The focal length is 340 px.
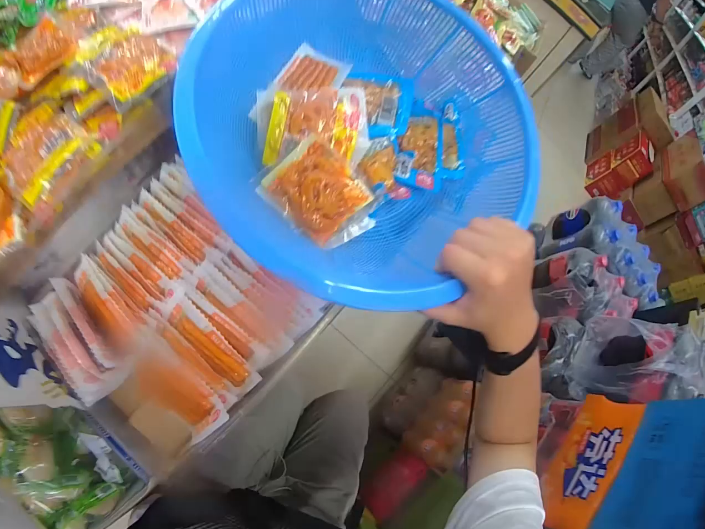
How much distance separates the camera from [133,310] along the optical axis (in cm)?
28.8

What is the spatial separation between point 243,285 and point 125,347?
0.483 ft

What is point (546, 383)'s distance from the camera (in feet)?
2.071

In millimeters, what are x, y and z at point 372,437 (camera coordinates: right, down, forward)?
(92, 564, 1022)

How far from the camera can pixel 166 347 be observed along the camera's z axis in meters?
0.293

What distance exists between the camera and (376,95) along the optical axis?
0.356 metres

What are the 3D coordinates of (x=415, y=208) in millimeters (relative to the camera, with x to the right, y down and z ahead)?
(71, -60, 371)

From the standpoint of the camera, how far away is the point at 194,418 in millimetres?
304

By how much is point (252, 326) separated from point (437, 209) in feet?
0.780

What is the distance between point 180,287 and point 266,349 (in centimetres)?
10.4

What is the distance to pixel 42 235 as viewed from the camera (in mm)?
231

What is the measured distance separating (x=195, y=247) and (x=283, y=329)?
0.391ft

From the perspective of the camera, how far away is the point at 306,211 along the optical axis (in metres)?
0.323

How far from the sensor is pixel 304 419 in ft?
2.278

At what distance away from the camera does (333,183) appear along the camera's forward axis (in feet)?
1.070

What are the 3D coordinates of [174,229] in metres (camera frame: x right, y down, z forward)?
(-0.179, -0.035, 0.311)

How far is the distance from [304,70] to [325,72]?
2.5 cm
